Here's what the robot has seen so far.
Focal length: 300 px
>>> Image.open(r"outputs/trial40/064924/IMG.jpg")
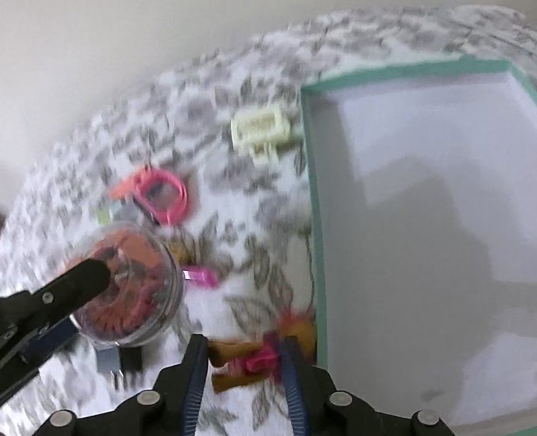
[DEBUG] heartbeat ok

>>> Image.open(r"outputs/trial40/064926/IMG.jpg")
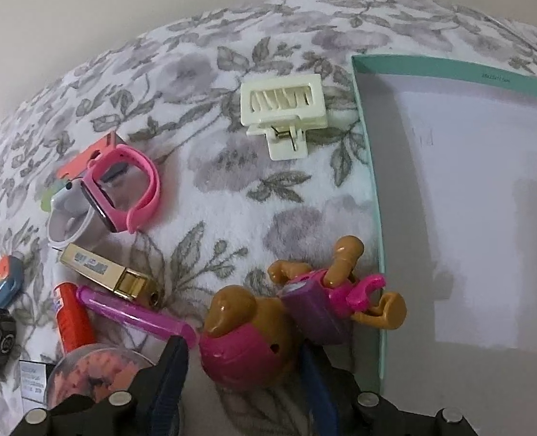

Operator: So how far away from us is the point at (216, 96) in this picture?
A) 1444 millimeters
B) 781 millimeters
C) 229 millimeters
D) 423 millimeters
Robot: C)
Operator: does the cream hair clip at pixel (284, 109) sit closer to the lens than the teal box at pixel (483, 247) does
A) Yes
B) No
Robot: B)
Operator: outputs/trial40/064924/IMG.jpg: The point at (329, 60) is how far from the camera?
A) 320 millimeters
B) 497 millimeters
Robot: A)
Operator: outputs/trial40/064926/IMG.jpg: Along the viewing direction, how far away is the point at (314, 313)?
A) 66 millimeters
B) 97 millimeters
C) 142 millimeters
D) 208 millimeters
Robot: B)
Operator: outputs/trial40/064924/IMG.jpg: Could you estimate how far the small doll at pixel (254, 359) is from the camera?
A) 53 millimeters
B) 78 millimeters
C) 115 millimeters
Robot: C)
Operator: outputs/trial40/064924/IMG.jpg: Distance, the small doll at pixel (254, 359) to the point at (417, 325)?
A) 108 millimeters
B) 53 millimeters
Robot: A)
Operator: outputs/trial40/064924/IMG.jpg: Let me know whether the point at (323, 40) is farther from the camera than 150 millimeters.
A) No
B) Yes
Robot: B)
